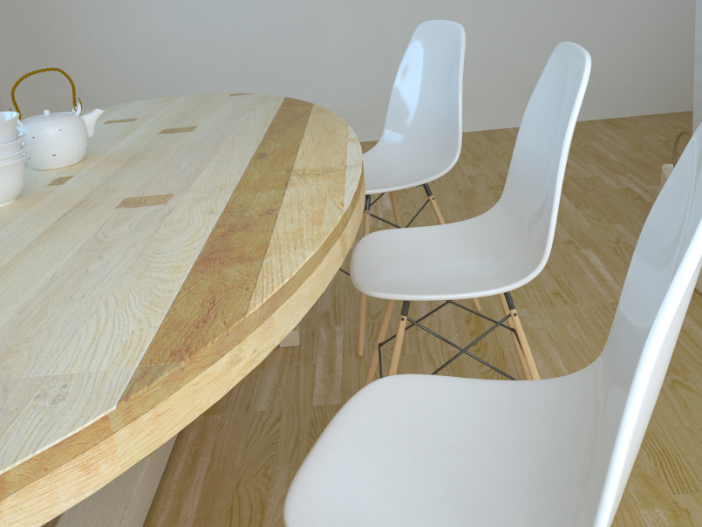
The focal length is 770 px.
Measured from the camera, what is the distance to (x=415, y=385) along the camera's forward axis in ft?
3.91

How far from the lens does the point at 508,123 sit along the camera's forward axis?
15.9ft

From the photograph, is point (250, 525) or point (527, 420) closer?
point (527, 420)

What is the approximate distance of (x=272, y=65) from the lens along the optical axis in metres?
4.72

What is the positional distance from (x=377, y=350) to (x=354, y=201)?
0.72 metres

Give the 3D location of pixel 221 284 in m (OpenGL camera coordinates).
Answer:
(-0.16, -0.02, -0.97)

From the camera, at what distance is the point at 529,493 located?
3.20 ft

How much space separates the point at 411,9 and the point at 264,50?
94 centimetres

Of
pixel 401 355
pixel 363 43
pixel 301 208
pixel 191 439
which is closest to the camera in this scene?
pixel 301 208

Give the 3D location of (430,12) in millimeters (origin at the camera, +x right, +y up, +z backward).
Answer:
(484, 1530, -4586)

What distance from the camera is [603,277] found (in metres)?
2.61

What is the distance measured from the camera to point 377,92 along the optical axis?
477 cm

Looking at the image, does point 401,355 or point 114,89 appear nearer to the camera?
point 401,355

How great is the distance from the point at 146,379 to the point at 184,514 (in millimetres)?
1057

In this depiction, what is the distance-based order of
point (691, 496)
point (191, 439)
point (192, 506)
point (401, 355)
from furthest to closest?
point (401, 355) → point (191, 439) → point (192, 506) → point (691, 496)

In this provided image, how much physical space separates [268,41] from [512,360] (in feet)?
10.3

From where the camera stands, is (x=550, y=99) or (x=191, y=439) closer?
(x=550, y=99)

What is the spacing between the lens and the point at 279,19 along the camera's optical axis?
15.1 feet

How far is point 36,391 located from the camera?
2.52 ft

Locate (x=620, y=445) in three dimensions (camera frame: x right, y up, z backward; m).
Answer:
(0.24, -0.16, -0.71)

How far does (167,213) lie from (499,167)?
2.97m

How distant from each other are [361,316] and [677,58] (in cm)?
344

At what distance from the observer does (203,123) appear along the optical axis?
6.63 feet
